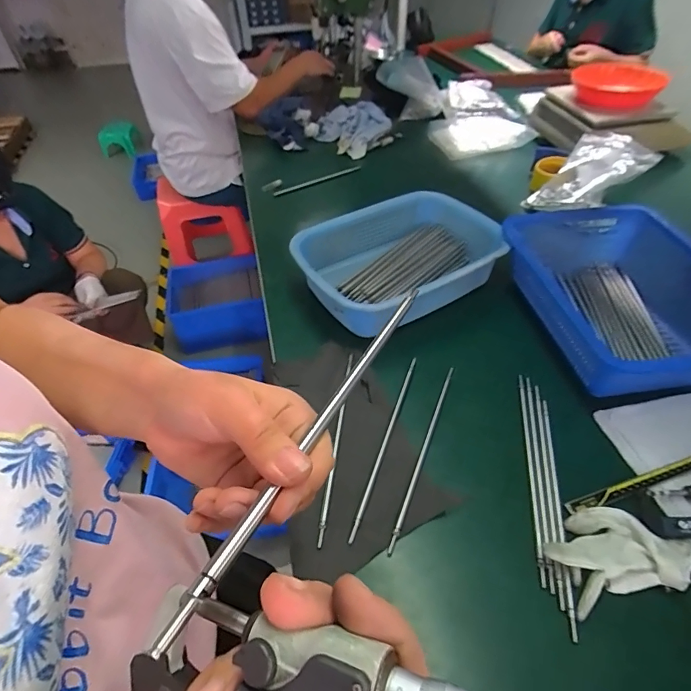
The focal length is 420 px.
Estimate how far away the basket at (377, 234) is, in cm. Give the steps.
Opposite edges: (313, 294), (497, 223)
Actual size ≈ 35.0 cm
Size in pixels = sqrt((497 - 313)^2 + (294 - 223)^2) = 197 px
Depth = focal length * actual size / size in pixels = 420 * 35.0 / 197 = 74.6 cm
